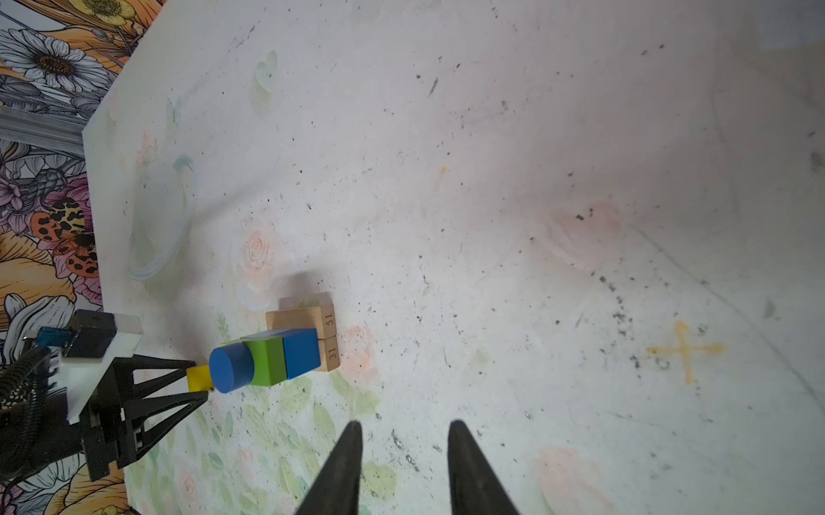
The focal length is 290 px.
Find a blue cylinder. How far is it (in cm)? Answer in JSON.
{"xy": [230, 358], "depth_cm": 19.6}
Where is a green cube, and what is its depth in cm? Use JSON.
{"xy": [264, 347], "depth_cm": 20.0}
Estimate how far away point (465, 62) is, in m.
0.175
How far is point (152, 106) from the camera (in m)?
0.403
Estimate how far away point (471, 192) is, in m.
0.178
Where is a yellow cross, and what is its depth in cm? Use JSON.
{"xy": [714, 349], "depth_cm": 12.6}
